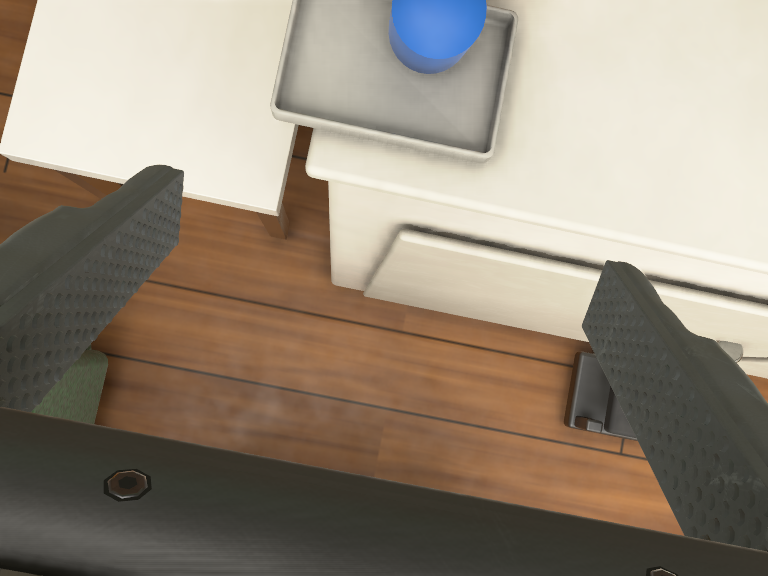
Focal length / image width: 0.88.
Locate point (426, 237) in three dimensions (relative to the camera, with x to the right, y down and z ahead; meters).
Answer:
(0.033, -0.039, 0.528)

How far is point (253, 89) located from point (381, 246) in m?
0.352

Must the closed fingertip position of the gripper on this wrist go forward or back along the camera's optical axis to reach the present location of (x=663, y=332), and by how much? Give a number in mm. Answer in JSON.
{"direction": "back", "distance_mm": 44}

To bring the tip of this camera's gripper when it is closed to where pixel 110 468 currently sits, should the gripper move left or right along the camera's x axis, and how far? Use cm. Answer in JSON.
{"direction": "left", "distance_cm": 3.1}

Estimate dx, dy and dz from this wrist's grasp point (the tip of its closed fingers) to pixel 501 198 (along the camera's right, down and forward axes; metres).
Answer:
(0.067, -0.042, 0.193)

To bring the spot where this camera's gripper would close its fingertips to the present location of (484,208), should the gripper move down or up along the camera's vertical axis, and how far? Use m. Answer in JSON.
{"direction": "up", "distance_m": 0.036}

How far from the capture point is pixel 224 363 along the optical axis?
1.214 meters

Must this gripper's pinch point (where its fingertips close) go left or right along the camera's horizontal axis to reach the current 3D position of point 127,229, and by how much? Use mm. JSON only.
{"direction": "left", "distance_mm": 63}

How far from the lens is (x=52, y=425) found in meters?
0.076

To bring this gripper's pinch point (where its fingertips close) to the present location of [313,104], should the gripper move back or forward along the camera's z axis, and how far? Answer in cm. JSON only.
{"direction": "forward", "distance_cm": 18.6}

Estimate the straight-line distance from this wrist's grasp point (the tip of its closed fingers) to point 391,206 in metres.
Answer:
0.281

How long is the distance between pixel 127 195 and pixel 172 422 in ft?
3.627

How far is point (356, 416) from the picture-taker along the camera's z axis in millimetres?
1223

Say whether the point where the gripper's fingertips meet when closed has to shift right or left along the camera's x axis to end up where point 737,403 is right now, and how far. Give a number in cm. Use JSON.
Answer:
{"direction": "right", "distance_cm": 6.9}

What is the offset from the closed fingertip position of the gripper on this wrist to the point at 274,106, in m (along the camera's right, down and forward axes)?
(-0.064, -0.091, 0.172)

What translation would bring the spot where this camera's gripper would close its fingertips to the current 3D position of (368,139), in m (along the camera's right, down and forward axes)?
(-0.011, -0.075, 0.187)

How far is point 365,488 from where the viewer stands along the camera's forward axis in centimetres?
7.7

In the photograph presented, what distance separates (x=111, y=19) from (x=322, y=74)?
0.629 metres

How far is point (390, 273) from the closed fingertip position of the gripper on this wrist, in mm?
550

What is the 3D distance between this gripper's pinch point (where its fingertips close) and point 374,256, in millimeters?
550
